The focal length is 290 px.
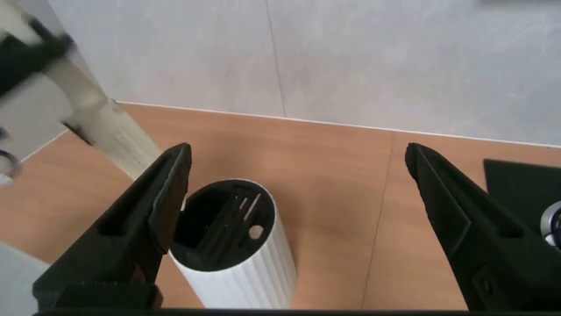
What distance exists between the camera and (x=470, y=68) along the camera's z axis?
2.017 ft

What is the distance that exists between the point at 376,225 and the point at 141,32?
858 millimetres

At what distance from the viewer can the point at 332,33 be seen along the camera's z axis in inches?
26.35

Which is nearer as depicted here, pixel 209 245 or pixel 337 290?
pixel 209 245

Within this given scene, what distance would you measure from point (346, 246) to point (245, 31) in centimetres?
57.7

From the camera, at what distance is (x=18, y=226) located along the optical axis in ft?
2.514

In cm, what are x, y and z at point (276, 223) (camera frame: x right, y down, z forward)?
(-0.3, 8.5, 37.4)

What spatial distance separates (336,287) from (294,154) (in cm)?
38.0

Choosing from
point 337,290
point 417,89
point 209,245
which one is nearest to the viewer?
point 209,245

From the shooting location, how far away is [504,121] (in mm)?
664

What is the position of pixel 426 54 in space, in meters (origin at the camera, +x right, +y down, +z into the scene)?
(0.325, -0.227, 0.628)

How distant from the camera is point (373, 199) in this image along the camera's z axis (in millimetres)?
627

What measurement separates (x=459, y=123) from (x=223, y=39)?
25.53 inches

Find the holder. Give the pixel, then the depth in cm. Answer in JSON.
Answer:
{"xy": [237, 254], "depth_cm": 34.5}

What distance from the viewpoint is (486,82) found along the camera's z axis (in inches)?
24.50

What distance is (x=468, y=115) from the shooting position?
0.684 m

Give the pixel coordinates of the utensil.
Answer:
[105,123]

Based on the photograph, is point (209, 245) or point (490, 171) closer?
point (209, 245)

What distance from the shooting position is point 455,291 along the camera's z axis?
454 mm
